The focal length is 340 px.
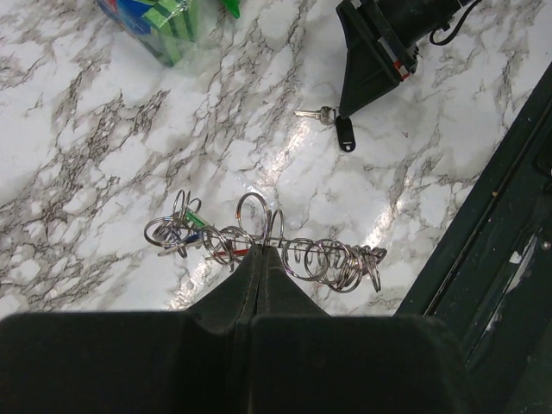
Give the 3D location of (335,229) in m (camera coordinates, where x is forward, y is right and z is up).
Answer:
(0.402, 0.067, -0.022)

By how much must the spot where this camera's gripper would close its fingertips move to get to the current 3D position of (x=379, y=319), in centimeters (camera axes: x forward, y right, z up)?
(-11.6, 1.6, 0.8)

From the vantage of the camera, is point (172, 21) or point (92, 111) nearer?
point (172, 21)

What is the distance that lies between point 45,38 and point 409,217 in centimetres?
49.7

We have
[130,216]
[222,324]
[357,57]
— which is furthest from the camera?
[130,216]

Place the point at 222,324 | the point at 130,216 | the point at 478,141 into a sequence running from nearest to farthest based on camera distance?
the point at 222,324
the point at 130,216
the point at 478,141

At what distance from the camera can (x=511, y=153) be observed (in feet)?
1.45

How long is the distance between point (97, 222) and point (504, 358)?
1.633 ft

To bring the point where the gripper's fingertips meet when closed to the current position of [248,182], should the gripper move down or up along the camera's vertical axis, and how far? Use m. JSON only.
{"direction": "up", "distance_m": 0.053}

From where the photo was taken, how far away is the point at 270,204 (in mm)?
400

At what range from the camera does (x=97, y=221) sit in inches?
14.92

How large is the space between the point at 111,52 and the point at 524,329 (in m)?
0.61

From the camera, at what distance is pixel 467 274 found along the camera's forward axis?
1.340 ft

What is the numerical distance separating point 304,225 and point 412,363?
1.214 feet

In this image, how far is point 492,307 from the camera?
1.320 ft

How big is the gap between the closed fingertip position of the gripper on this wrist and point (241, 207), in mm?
248

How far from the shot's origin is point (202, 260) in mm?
382

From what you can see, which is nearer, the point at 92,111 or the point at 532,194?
the point at 92,111

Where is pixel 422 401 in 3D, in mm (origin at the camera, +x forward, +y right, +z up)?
(28, 12, -16)

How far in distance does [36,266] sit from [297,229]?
0.29 meters

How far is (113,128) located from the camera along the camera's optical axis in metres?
0.40

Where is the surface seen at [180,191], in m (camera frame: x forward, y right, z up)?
(0.392, -0.113, 0.023)

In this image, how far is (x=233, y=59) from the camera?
42.7cm

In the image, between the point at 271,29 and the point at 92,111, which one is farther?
the point at 271,29

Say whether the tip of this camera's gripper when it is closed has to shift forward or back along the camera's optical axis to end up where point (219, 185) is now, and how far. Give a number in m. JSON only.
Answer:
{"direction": "forward", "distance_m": 0.249}

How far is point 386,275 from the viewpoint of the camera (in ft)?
1.31

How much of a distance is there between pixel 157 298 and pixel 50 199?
0.17 m
